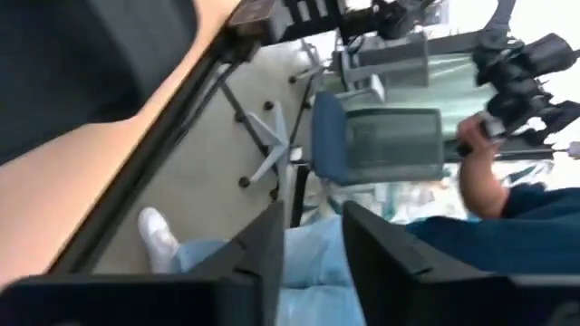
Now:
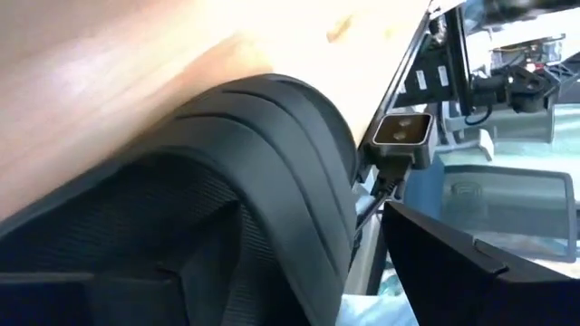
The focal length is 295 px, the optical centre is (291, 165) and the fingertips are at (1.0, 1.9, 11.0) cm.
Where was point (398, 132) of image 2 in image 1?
[251, 14]
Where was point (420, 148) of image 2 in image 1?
[266, 22]
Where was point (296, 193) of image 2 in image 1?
out of view
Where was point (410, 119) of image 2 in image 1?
[261, 4]
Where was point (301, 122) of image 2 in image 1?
out of view
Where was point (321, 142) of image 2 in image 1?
out of view
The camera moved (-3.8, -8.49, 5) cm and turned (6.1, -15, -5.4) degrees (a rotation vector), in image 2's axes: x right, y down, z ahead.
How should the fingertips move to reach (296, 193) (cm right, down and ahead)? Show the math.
Same point in image 1: out of view, so can't triangulate
Depth ≈ 9.8 cm
Right of the camera = (x - centre x) * depth / focal length = (296 - 291) * 9.8 / 295 = 0.2 cm
Down from the camera = (y - centre y) * depth / focal length = (193 - 165) * 9.8 / 295 = 0.9 cm
From the fingertips = (right, down, depth) - fingertips = (0.2, 0.9, 9.8) - (1.0, 1.9, 11.0) = (-0.8, -1.0, -1.2) cm
Would closing now pinch that exact spot? maybe
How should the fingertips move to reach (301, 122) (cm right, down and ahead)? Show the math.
Same point in image 1: out of view, so can't triangulate
Depth ≈ 10.7 cm
Right of the camera = (x - centre x) * depth / focal length = (301 - 291) * 10.7 / 295 = 0.4 cm
Down from the camera = (y - centre y) * depth / focal length = (122 - 165) * 10.7 / 295 = -1.6 cm
From the fingertips = (right, down, depth) - fingertips = (0.4, -1.6, 10.7) - (1.0, 1.9, 11.0) = (-0.6, -3.5, -0.3) cm
Would closing now pinch that exact spot? no
